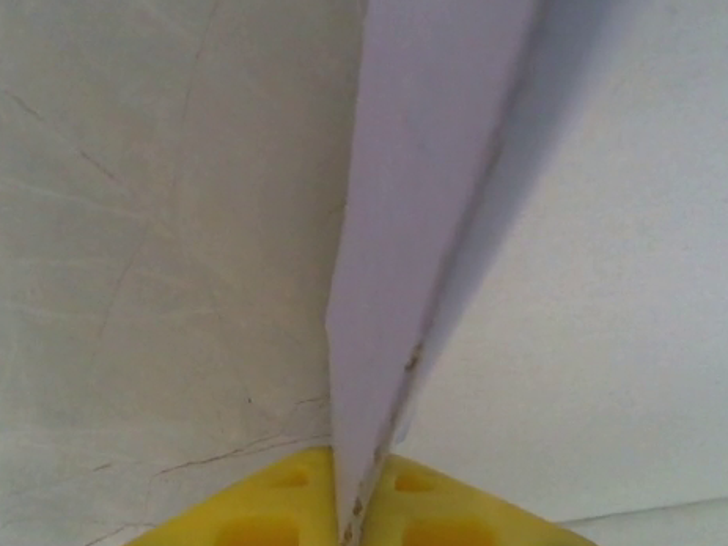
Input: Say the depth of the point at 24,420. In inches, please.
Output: 3.7 in
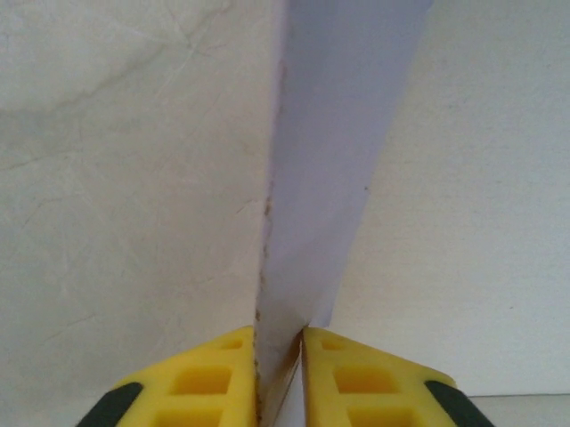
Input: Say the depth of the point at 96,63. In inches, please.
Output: 5.0 in
